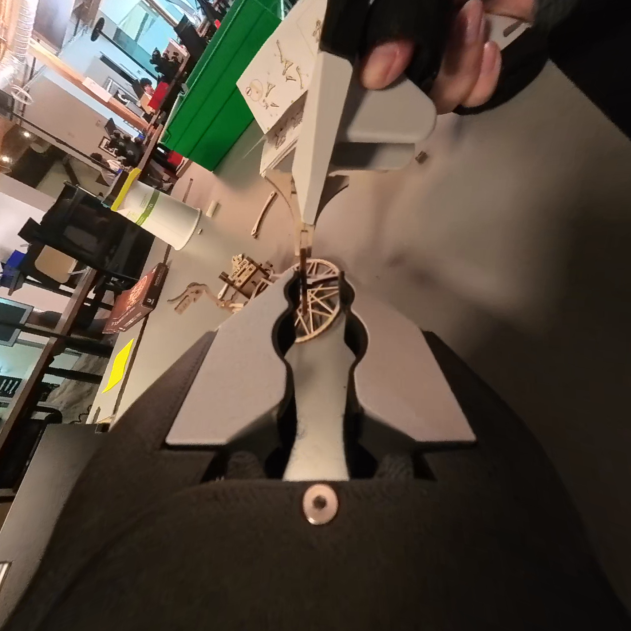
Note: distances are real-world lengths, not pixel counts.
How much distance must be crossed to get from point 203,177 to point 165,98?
14.525 ft

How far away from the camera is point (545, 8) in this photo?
12.9 cm

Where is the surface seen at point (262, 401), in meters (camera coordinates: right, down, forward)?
(-0.013, 0.021, 0.074)

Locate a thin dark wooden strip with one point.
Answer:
(304, 272)

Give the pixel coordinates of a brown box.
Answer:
(133, 302)

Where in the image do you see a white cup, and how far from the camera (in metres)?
[163,216], 0.502 metres

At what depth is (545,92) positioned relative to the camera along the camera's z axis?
144 mm

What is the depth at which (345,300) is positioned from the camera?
129 mm

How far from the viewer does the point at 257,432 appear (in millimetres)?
67

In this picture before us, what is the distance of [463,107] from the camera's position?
0.562ft

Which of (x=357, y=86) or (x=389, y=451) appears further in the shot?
(x=357, y=86)

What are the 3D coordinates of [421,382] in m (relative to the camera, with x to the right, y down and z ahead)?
(0.028, 0.018, 0.078)

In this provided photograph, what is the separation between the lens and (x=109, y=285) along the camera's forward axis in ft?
6.886

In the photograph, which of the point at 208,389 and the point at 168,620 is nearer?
the point at 168,620

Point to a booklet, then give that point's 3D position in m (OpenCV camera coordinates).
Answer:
[280,68], at (-0.044, -0.315, 0.363)

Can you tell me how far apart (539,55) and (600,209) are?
103mm

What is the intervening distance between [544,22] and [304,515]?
226 mm

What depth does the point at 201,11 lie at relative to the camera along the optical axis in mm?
4499

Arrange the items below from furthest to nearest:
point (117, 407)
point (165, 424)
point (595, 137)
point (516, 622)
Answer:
point (117, 407)
point (595, 137)
point (165, 424)
point (516, 622)

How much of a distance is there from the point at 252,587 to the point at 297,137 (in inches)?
15.11

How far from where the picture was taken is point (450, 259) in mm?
150
